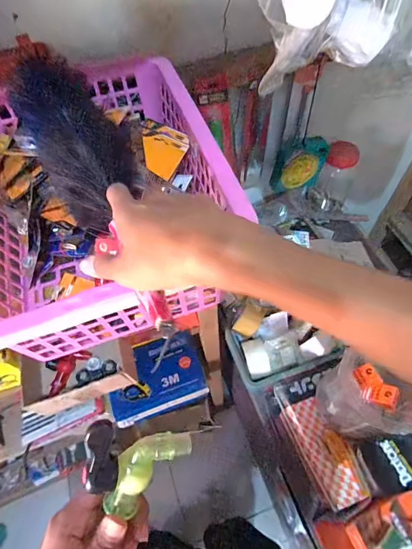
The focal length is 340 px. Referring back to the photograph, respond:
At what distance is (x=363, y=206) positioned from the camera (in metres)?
1.29

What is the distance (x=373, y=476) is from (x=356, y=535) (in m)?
0.10

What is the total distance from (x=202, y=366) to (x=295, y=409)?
25.9cm

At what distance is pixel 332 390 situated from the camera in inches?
25.98

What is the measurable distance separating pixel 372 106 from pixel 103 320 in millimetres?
978

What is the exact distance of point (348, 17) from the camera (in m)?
0.32

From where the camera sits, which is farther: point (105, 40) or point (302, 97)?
point (302, 97)

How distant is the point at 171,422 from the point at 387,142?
4.016 ft

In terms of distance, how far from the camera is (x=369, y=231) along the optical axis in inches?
55.45

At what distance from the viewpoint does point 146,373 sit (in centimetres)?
84.6

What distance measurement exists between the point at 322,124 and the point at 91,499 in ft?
3.07

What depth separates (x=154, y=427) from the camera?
1.26 m

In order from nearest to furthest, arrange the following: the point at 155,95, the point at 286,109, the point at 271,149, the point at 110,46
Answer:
the point at 155,95, the point at 110,46, the point at 286,109, the point at 271,149

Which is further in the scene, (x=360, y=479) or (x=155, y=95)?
(x=360, y=479)

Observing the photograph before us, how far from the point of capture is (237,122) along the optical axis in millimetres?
768

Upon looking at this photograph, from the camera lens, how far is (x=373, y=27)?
32.1 centimetres

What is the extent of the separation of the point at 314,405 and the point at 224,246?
1.931ft

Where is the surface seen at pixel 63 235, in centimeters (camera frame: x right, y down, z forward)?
(-19.6, -5.4, 46.4)

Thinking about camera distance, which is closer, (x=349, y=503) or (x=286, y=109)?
(x=349, y=503)

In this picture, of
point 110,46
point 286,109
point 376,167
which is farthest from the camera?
point 376,167

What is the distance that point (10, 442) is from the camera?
0.85 m

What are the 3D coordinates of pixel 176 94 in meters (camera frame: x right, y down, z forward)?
(-0.039, -0.240, 0.451)

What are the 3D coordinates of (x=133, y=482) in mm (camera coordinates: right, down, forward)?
(-56, 162, 263)
